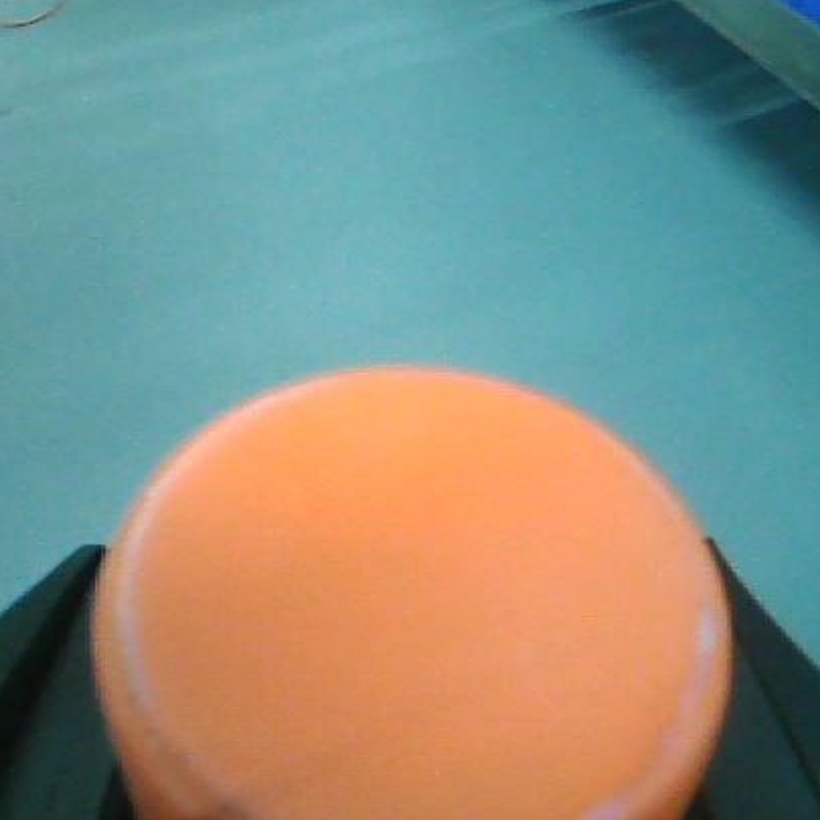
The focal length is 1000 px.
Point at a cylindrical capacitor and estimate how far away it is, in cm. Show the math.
Pixel: (412, 610)
Endpoints: (94, 608), (727, 608)
Apparent size = 727 - 94 = 633 px
True size ≈ 5.3 cm
Distance = focal length · true size / apparent size = 1000 · 5.3 / 633 = 8.4 cm
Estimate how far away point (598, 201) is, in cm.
185.4
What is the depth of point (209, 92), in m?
2.173
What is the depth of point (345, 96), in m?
2.138
